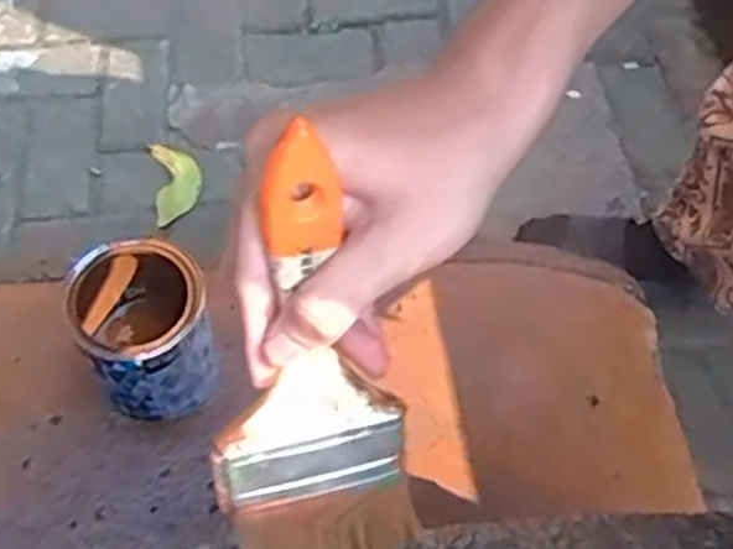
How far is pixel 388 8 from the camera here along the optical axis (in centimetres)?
153.6

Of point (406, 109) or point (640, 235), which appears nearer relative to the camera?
point (406, 109)

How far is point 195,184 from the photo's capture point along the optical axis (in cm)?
132.7

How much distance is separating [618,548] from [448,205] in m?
0.199

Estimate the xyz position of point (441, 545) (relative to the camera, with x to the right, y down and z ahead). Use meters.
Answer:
(0.033, 0.118, 0.408)

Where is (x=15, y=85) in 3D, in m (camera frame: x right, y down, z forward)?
(-0.544, -0.293, 1.427)

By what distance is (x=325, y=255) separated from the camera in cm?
30.6

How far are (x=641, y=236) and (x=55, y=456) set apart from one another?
76.4cm

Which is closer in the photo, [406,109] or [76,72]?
[406,109]

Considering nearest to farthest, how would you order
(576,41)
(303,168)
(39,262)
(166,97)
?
(303,168) → (576,41) → (39,262) → (166,97)

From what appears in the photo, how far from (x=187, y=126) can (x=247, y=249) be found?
111.7cm

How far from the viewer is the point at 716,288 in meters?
1.053

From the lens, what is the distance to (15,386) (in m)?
0.779

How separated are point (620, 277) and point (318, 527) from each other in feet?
1.881

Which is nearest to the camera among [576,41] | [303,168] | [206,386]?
[303,168]

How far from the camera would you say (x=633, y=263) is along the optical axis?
1.184 m

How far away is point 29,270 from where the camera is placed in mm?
840

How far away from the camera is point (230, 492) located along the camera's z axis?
35.7cm

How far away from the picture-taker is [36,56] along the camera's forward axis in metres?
1.450

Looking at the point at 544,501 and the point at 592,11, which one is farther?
the point at 544,501

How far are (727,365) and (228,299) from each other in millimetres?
669

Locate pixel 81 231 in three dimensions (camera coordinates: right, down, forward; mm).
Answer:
(-400, -60, 1292)

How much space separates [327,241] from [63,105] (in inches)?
47.96
